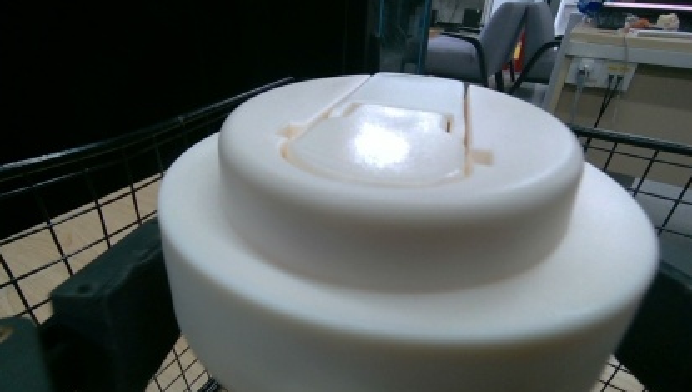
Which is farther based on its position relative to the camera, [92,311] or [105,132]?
[105,132]

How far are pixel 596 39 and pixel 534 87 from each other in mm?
2246

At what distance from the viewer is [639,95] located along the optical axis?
1077 mm

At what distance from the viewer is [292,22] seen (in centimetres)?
123.4

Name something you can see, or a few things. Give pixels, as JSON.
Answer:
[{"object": "white lid", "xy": [404, 239]}]

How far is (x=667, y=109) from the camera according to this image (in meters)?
1.06

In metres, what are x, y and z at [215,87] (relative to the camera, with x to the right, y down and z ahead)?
(-0.459, -0.384, 1.281)

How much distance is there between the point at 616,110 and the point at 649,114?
0.09m

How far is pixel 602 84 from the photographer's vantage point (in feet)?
3.60

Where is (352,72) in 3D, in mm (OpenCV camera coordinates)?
(23, -426, 1250)

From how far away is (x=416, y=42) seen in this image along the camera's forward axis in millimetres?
1661

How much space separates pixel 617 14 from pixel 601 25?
9.4 cm

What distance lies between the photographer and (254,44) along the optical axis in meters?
1.28

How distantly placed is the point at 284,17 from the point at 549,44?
2.38 meters

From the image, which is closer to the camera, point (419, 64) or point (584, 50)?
point (584, 50)

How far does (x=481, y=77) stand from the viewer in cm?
277.0

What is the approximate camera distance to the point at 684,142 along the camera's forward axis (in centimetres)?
107.8

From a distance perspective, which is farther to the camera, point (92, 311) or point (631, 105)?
point (631, 105)
